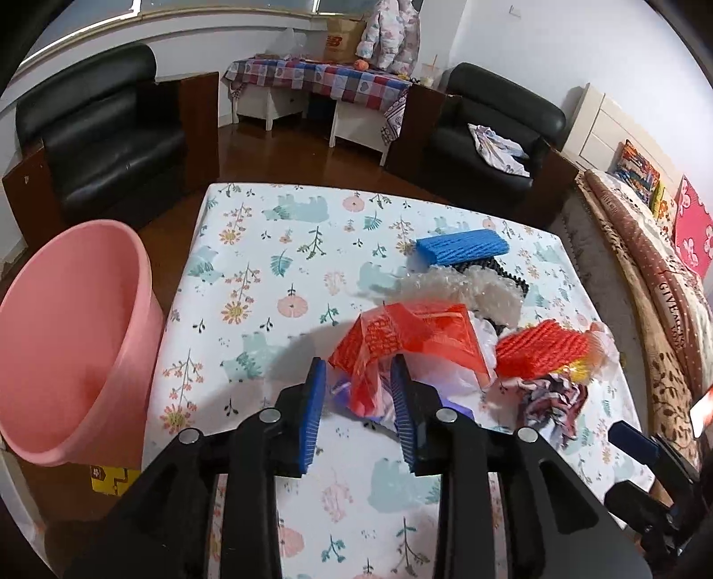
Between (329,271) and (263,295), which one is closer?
(263,295)

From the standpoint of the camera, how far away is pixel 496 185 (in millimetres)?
1103

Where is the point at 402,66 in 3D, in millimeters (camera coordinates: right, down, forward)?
(295, -1492, 1323)

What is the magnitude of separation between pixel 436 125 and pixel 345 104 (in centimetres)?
54.1

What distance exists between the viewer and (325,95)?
1249 mm

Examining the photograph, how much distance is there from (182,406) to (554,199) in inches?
58.02

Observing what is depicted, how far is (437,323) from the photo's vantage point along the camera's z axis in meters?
0.138

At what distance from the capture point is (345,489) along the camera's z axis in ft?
0.438

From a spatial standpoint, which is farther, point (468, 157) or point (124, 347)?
point (468, 157)

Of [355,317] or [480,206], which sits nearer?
[355,317]

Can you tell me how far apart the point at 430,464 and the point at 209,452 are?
2.53 inches

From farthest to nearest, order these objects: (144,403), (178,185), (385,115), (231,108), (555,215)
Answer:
(231,108), (385,115), (555,215), (178,185), (144,403)

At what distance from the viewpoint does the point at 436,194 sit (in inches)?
52.70

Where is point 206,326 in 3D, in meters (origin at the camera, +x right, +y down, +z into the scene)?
(-0.109, 0.024, 0.178)

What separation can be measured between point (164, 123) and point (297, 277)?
1.130m

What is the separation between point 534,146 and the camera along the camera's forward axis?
1.204 meters

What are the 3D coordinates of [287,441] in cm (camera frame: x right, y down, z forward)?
(-2.0, 4.3, 7.0)

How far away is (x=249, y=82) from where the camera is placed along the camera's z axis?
4.362ft

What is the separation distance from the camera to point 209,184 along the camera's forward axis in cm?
104.3

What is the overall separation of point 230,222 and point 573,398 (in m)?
0.347

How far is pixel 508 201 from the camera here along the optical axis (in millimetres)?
1121

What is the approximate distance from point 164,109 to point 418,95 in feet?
3.707

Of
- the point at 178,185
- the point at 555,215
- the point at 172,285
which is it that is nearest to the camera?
the point at 172,285
